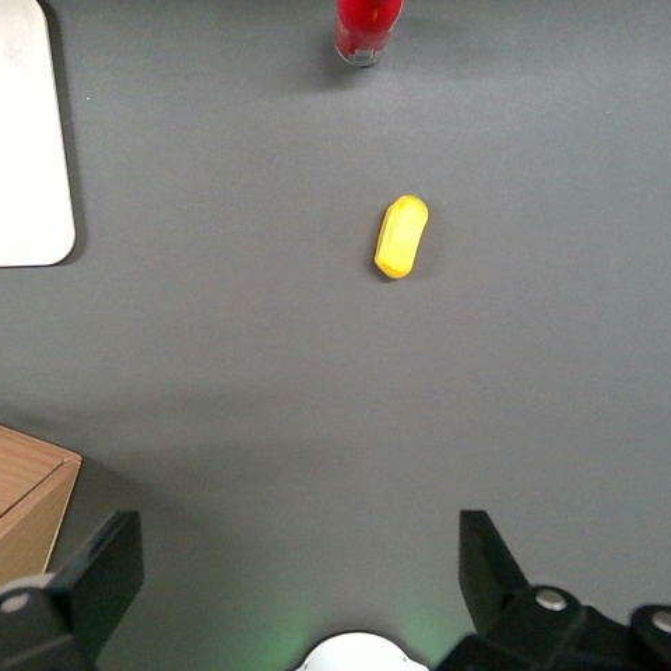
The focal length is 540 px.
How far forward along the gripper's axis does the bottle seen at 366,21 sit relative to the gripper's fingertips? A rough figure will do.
about 30 cm

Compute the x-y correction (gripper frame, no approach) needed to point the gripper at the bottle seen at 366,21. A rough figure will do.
4 cm to the right, then 26 cm up

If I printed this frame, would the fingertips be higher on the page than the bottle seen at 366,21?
no

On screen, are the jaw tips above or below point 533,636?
above

